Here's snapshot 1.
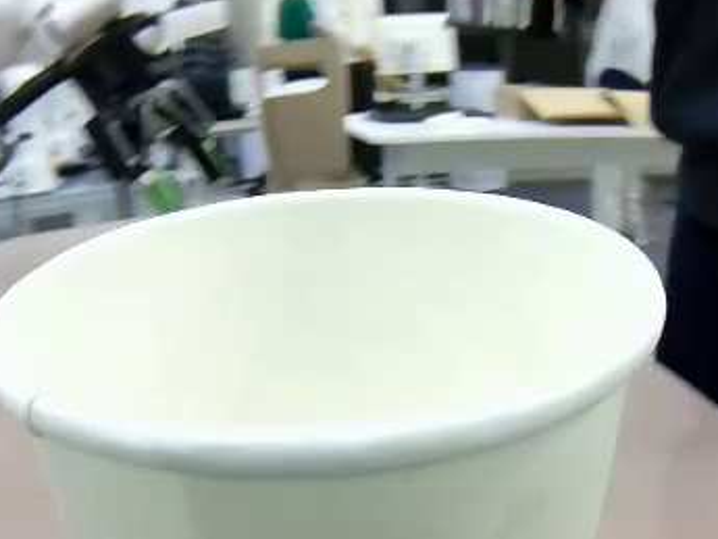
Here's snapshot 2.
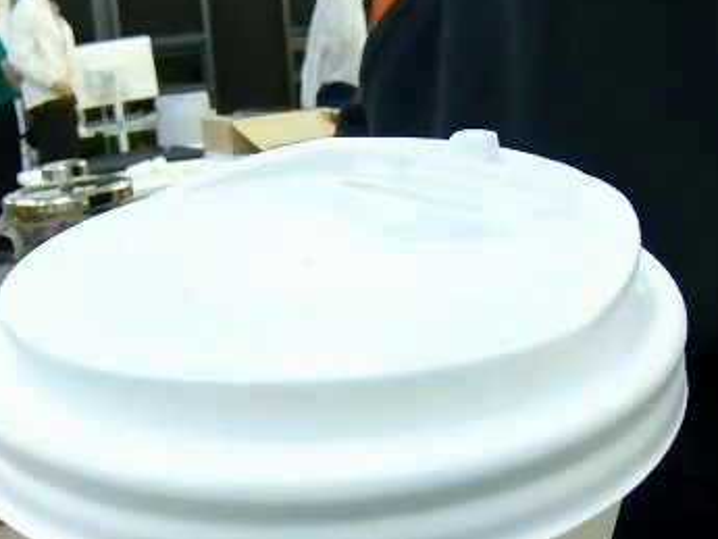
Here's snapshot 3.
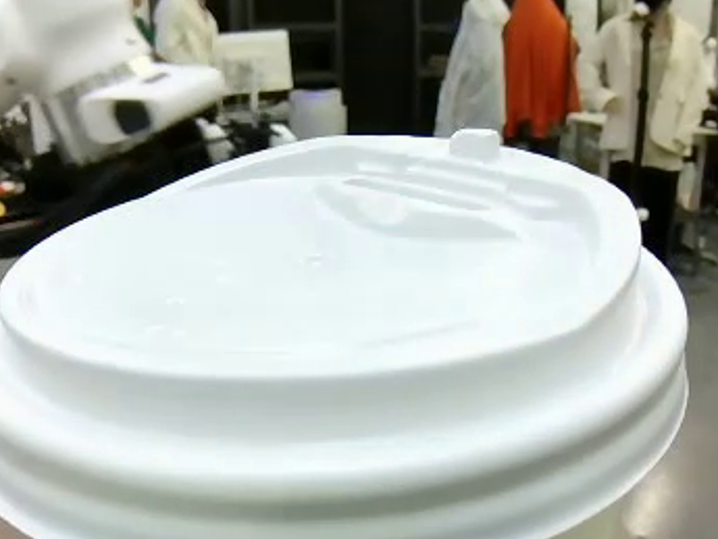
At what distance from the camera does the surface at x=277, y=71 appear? Close to 509.3 cm.
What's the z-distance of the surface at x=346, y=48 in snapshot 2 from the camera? The camera is 351.8 cm from the surface at x=346, y=48 in snapshot 2.
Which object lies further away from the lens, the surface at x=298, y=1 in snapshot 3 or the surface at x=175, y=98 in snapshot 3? The surface at x=298, y=1 in snapshot 3 is further.
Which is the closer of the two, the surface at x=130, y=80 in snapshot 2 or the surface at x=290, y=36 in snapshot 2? Should be the surface at x=130, y=80 in snapshot 2.
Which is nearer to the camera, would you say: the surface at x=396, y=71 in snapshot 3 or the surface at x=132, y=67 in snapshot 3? The surface at x=132, y=67 in snapshot 3 is closer.
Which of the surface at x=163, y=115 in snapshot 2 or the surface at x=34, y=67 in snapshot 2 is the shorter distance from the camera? The surface at x=34, y=67 in snapshot 2 is in front.
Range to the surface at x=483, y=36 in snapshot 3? It's roughly 355.9 cm from the lens.
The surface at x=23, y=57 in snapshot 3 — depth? Around 44.2 cm.
